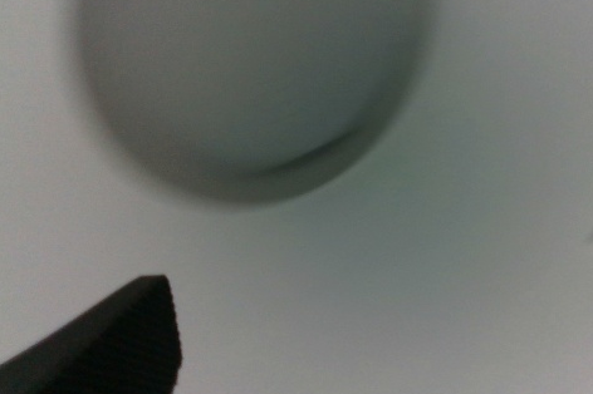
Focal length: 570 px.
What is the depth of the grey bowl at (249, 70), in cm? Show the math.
Real size ≈ 18.3 cm
Edges: (86, 77), (412, 77)
Size in the image = 412 − 86 = 326 px
Depth = focal length × real size / size in the image = 570 × 18.3 / 326 = 32.0 cm
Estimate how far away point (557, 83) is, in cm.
29.7
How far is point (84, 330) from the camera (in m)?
0.094
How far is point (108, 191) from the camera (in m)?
0.324
